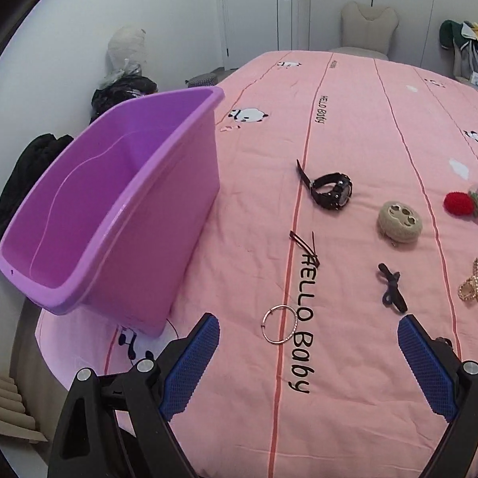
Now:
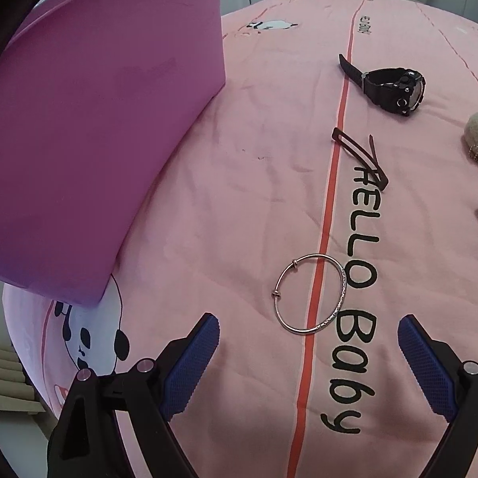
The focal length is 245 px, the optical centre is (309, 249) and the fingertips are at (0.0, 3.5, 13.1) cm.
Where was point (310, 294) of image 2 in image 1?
[279, 325]
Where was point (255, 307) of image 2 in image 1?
[253, 333]
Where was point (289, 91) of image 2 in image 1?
[263, 197]
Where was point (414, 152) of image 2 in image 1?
[340, 239]
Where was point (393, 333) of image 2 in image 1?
[322, 341]
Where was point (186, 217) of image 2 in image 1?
[210, 287]
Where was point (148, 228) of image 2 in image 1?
[188, 293]
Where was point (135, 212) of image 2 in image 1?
[178, 281]
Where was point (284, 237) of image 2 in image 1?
[265, 297]
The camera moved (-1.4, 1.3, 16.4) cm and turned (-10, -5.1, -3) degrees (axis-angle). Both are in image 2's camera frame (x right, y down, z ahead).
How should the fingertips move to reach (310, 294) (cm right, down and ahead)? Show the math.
In image 1: (279, 325)
Lens distortion: too large to triangulate
Estimated depth ~ 15.1 cm
Right of the camera = (x - centre x) * depth / focal length = (310 - 309) * 15.1 / 245 = 0.1 cm
Down from the camera = (y - centre y) * depth / focal length = (294 - 249) * 15.1 / 245 = 2.8 cm
Offset = (right, down, depth) - fingertips = (0.1, 2.8, 15.1) - (0.0, 3.5, 13.1) = (0.1, -0.7, 2.0) cm
Would closing now pinch that exact spot? no
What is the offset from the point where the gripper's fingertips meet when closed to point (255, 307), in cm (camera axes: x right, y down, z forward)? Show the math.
In image 1: (253, 333)
Lens distortion: too large to triangulate
Estimated depth ~ 14.6 cm
Right of the camera ~ -3.3 cm
Down from the camera ~ 3.6 cm
Offset = (right, down, depth) - fingertips = (-3.3, 3.6, 14.6) - (0.0, 3.5, 13.1) = (-3.3, 0.1, 1.5) cm
Would closing now pinch that exact spot? maybe
